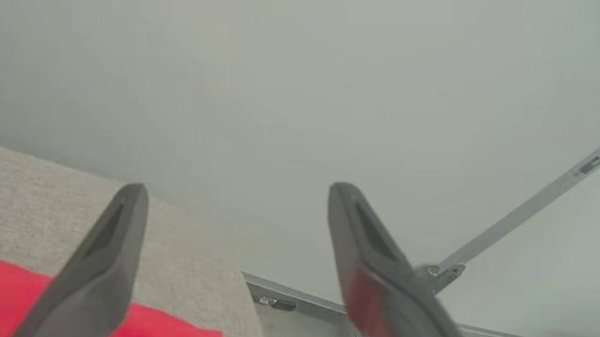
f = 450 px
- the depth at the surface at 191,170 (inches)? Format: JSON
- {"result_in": 22.9}
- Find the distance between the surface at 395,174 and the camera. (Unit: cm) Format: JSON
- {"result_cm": 65.3}
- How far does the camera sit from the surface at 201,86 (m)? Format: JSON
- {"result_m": 0.506}
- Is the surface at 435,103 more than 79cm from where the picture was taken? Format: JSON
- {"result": false}
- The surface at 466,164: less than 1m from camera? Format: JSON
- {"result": true}
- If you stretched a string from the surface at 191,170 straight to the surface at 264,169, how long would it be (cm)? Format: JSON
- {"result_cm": 9.8}
